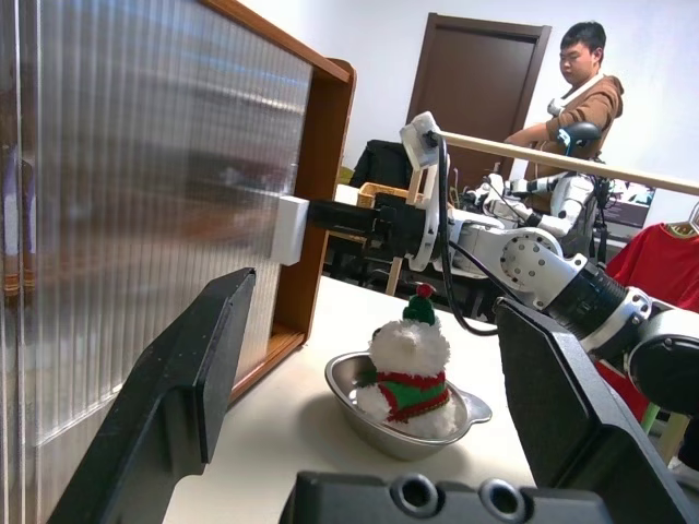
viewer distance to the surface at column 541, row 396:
9 centimeters
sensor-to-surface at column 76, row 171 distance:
20 centimeters
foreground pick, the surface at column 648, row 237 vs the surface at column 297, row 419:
The surface at column 297, row 419
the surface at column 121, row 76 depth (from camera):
21 centimeters
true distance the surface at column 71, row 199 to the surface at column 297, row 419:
29 centimeters
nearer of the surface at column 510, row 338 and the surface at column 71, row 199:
The surface at column 510, row 338
